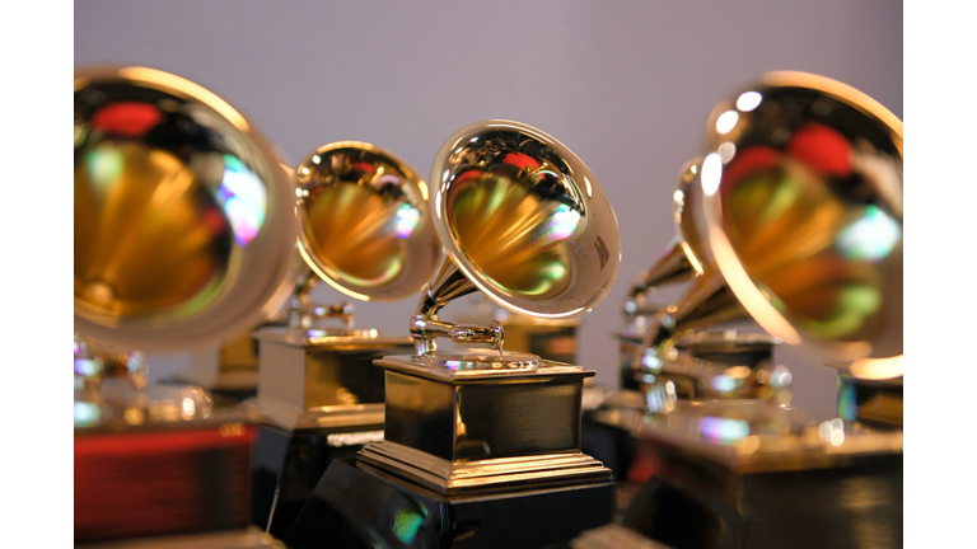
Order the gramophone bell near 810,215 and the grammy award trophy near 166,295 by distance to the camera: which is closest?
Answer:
grammy award trophy
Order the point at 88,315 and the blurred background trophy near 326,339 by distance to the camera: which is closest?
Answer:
point at 88,315
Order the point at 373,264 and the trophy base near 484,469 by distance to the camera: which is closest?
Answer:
trophy base near 484,469
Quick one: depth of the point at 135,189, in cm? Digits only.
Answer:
45.6
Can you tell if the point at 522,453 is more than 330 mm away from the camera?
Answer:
Yes.
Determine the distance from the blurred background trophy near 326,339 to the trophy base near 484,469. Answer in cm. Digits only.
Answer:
17.8
